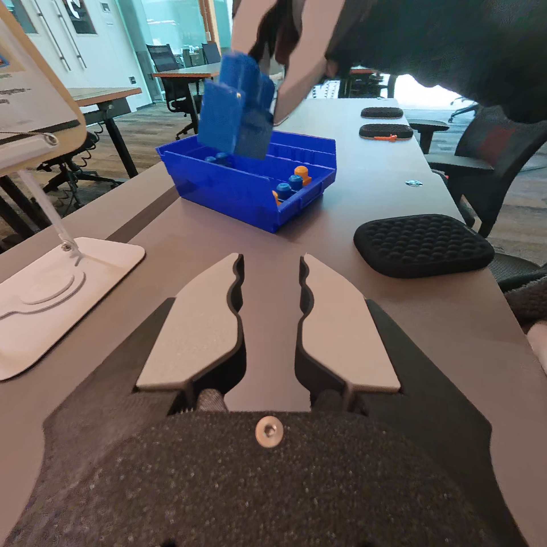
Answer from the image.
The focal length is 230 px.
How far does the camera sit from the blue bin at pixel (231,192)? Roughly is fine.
40 cm
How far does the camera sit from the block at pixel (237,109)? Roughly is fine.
15 cm
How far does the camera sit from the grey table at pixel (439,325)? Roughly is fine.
26 cm
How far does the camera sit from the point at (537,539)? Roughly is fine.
15 cm
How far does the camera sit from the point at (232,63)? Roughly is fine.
14 cm
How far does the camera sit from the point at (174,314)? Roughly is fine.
8 cm
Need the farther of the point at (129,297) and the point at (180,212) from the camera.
The point at (180,212)
